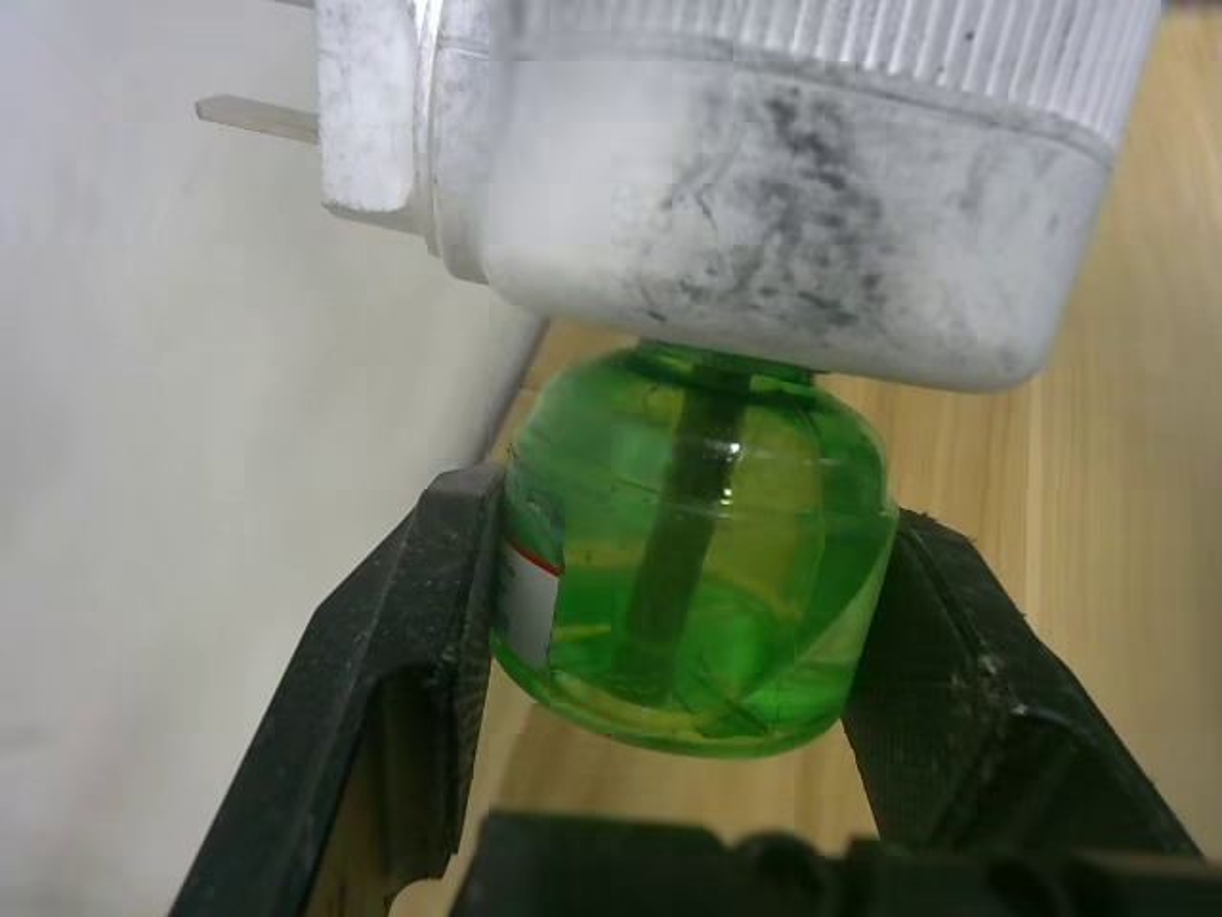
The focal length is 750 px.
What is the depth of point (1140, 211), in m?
0.29
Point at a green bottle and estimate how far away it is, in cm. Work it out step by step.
Location: (686, 572)
Edges: (504, 520), (881, 583)
Size in pixels = √((881 − 504)² + (583 − 520)²) = 382 px
True size ≈ 3.9 cm
Distance from the camera = focal length × true size / size in pixels = 750 × 3.9 / 382 = 7.7 cm
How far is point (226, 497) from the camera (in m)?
0.20
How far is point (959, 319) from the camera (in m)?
0.06
